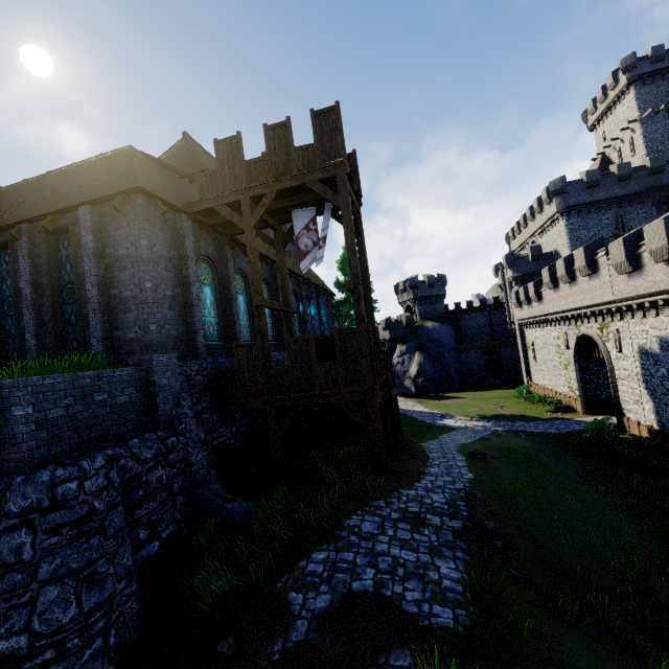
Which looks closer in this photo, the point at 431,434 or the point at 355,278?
the point at 355,278

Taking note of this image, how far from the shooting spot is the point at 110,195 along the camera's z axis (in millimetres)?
11422

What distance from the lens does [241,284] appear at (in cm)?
1830

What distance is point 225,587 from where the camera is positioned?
23.4 ft

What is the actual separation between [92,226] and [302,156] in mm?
7904

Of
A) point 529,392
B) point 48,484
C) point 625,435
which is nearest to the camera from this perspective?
point 48,484

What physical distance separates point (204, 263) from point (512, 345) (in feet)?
145

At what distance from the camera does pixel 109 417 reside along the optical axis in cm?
859

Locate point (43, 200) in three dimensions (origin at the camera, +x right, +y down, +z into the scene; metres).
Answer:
(-11.31, -5.22, 12.99)

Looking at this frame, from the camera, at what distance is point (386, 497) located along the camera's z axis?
378 inches

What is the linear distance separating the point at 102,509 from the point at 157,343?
6005 millimetres

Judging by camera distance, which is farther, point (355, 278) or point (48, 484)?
point (355, 278)

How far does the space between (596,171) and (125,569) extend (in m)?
50.2

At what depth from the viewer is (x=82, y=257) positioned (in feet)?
39.7

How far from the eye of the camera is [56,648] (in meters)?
5.64

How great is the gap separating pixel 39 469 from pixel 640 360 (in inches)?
1046

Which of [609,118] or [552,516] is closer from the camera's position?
[552,516]

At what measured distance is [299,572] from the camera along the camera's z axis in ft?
23.4

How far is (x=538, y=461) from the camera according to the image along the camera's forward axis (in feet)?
56.5

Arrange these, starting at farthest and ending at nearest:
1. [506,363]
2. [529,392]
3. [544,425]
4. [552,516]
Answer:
[506,363] → [529,392] → [544,425] → [552,516]

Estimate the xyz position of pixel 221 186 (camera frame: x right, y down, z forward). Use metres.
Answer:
(-4.42, -5.76, 13.02)

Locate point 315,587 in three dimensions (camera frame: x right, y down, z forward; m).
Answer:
(-0.39, 5.08, 6.70)

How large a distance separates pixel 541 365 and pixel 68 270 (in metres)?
38.9
